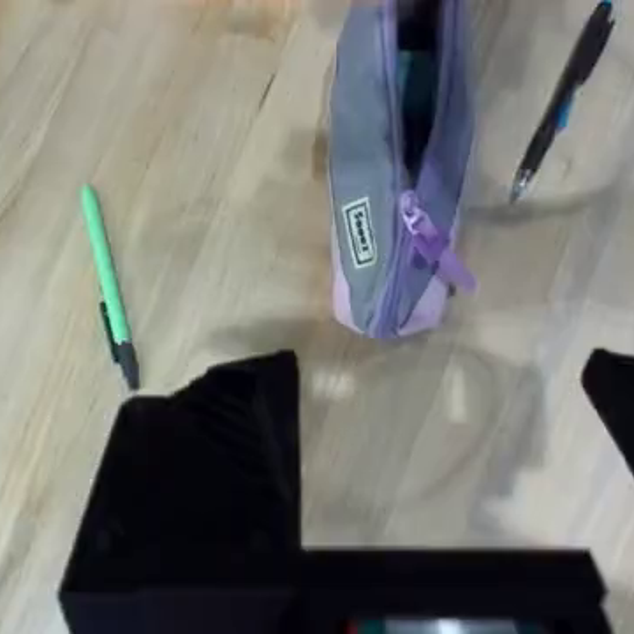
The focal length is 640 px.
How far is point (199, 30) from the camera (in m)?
0.456
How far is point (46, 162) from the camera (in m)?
0.455
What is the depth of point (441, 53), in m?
0.352
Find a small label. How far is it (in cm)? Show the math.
Position in the image: (358, 210)
Opposite edges: (355, 201), (365, 267)
Apparent size = √((365 - 355)² + (267 - 201)²) = 67 px
Actual size ≈ 3.9 cm
Distance from the camera = focal length × actual size / apparent size = 640 × 3.9 / 67 = 37.3 cm
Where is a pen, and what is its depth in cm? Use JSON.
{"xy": [601, 25], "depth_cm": 43.0}
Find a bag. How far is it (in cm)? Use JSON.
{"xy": [400, 113], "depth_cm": 34.4}
